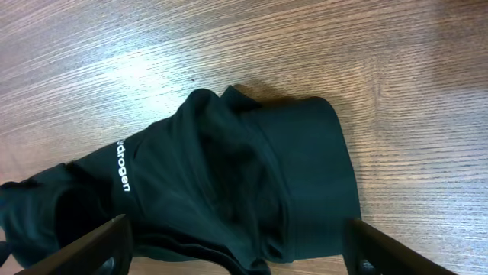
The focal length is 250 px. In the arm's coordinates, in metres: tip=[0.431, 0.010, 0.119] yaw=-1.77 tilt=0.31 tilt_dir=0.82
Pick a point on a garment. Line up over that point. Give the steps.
Garment: at (252, 176)
Spot straight below the gripper: (277, 147)
Offset right in the picture ≈ -0.020 m
Offset up in the picture ≈ -0.026 m
Picture right, in the arm's axes = (cos(yaw), sin(yaw)) = (cos(-1.77), sin(-1.77)) = (-0.198, -0.980)
Picture up, in the arm's axes = (-sin(yaw), cos(yaw)) = (0.980, -0.198)
Move = offset right × picture right + offset up × picture up = -0.020 × (-0.198, -0.980) + (-0.026) × (0.980, -0.198) = (-0.022, 0.025) m
Target = tip + move = (0.431, 0.010) + (-0.022, 0.025) = (0.409, 0.035) m
Distance to move = √((-0.022)² + 0.025²) = 0.033 m
Lined up to begin with (within 0.02 m)? 0.033 ≥ 0.02, so no
